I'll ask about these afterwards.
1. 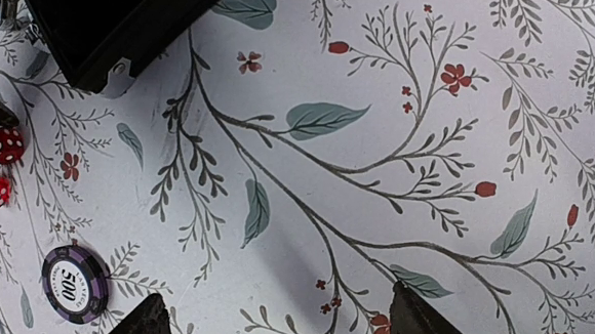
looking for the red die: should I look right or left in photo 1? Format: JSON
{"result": "left"}
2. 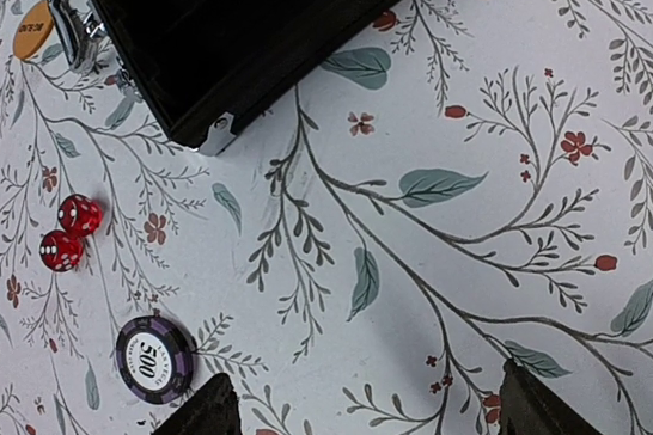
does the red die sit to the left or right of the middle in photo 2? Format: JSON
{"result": "left"}
